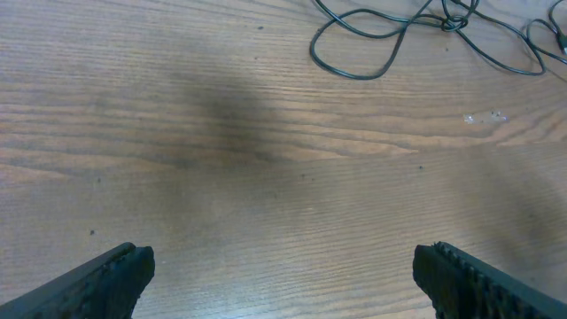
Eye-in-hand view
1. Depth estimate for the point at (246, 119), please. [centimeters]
The point at (246, 119) sits about 31 cm away.
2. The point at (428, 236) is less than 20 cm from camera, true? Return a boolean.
False
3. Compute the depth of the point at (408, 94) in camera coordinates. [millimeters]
Approximately 390 mm.
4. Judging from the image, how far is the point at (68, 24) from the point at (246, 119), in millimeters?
About 204 mm.
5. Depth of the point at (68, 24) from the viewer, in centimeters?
I'd say 29 cm.
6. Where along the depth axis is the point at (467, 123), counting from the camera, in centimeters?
Depth: 40 cm.
